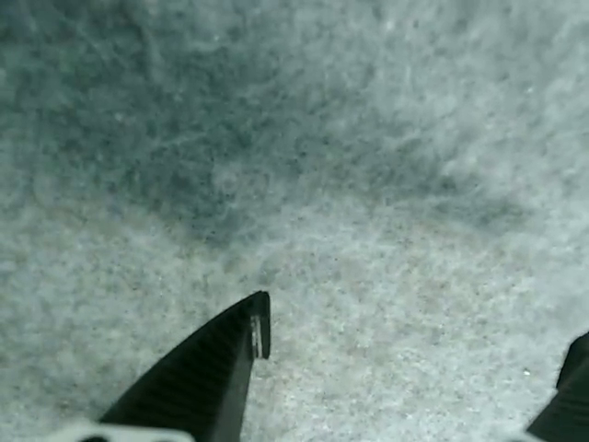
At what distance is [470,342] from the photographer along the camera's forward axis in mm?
146

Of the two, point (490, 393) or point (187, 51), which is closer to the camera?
point (187, 51)

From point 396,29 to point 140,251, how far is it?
100mm

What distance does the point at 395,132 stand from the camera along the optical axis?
11.6cm

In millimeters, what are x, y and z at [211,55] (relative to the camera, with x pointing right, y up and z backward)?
(-24, 43, -109)

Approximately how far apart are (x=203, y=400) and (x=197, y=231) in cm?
5.7

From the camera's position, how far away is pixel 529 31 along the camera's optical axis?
0.350 ft

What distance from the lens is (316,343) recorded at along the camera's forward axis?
147 millimetres

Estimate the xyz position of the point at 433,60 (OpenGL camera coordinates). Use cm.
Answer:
(3.4, 4.2, -10.9)

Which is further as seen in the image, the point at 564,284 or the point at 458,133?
the point at 564,284

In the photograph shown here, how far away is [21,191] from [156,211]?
4.1 centimetres

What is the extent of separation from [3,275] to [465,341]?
15.8 centimetres

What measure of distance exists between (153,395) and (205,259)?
0.181ft

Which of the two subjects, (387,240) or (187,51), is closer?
(187,51)

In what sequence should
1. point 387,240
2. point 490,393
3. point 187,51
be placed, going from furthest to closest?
1. point 490,393
2. point 387,240
3. point 187,51

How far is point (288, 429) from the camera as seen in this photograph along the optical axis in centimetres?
16.2

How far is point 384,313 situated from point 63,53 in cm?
12.2

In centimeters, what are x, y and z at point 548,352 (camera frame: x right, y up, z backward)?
(8.6, -4.6, -14.7)

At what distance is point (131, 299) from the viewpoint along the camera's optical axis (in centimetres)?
14.1

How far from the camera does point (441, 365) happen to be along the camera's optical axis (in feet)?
0.494

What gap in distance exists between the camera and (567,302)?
0.456 feet

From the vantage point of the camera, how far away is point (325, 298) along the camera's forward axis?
0.139m

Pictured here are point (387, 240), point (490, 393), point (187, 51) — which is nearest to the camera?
point (187, 51)
